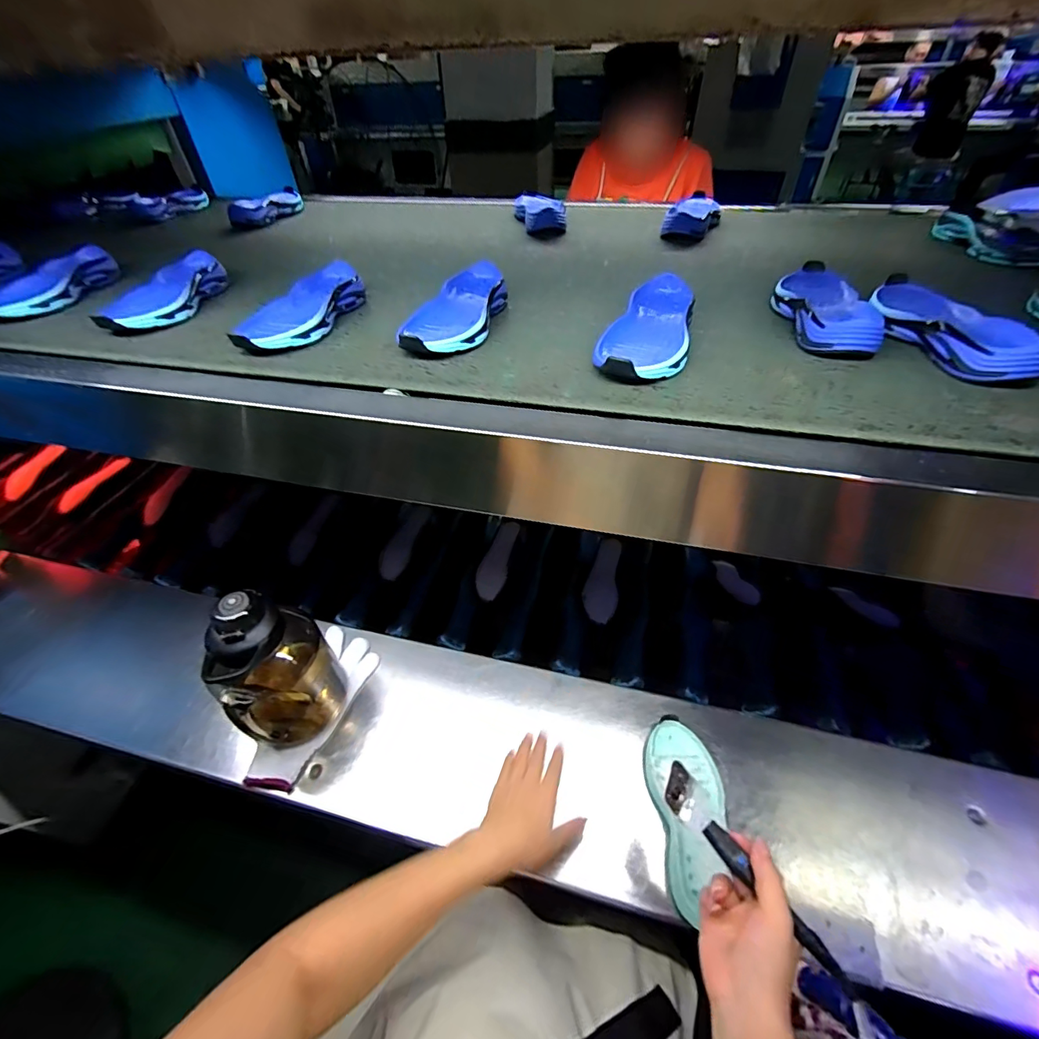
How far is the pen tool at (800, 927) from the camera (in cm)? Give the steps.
Edge pixels: (706, 826), (857, 999)
Actual span parallel to the image plane: about 18.3 cm
Span in the image = sqrt((857 - 706)^2 + (999 - 826)^2) = 230 px
Focal length: about 460 px
Distance from the camera = focal length * actual span / span in the image = 460 * 18.3 / 230 = 36.6 cm
